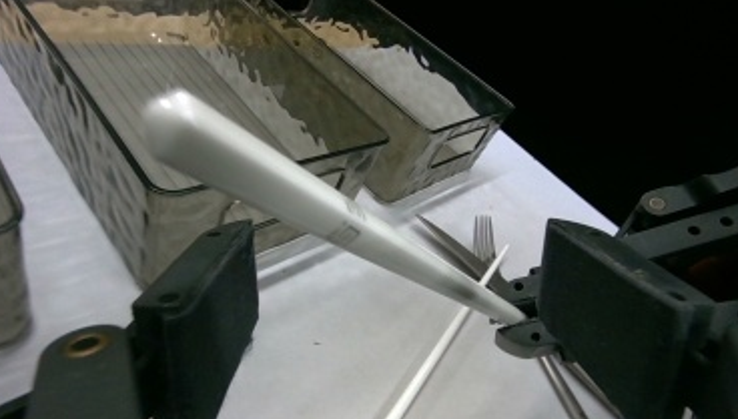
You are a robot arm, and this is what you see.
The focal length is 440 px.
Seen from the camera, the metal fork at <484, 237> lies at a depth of 35.2 centimeters.
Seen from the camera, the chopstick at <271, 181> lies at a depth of 5.5 centimeters.
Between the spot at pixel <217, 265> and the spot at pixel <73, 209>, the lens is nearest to the spot at pixel <217, 265>.
